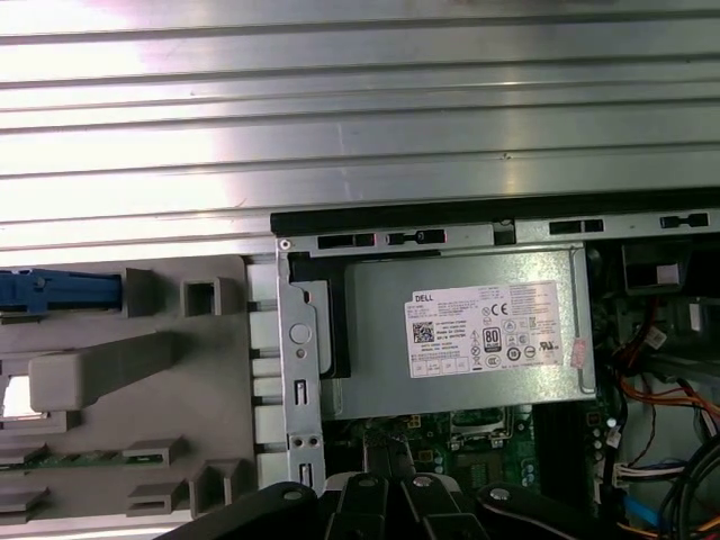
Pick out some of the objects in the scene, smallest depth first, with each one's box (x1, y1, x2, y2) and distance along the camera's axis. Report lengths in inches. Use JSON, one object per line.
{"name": "gray plastic part", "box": [28, 332, 174, 412], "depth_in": 8.9}
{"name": "blue plastic part", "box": [0, 269, 122, 315], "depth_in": 9.3}
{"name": "gray plastic part", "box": [181, 277, 243, 317], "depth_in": 12.9}
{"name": "blue plastic part", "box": [624, 496, 659, 528], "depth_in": 13.0}
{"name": "gray plastic part", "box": [126, 482, 187, 516], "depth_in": 13.3}
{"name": "gray plastic part", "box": [122, 438, 186, 467], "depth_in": 13.4}
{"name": "green circuit board", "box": [0, 451, 163, 476], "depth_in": 13.6}
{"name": "gray plastic part", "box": [189, 460, 249, 519], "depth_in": 13.7}
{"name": "green circuit board", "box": [325, 407, 539, 494], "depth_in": 14.0}
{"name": "gray plastic part", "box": [0, 255, 255, 520], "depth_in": 14.3}

